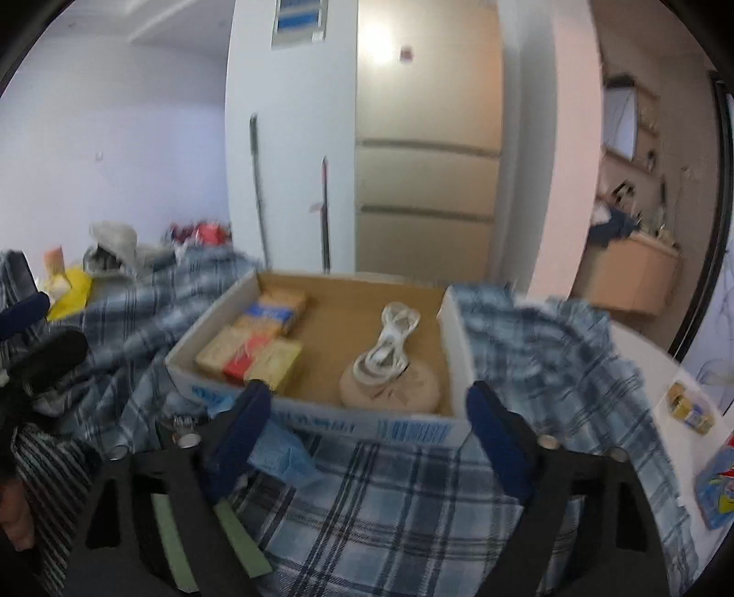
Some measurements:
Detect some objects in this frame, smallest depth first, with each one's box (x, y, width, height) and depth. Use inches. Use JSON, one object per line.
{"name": "blue snack package", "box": [248, 419, 75, 70], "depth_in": 5.5}
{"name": "white cable", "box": [353, 303, 67, 82], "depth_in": 9.3}
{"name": "cardboard box", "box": [166, 273, 308, 174], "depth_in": 12.7}
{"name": "refrigerator", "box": [355, 0, 148, 282], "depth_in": 30.9}

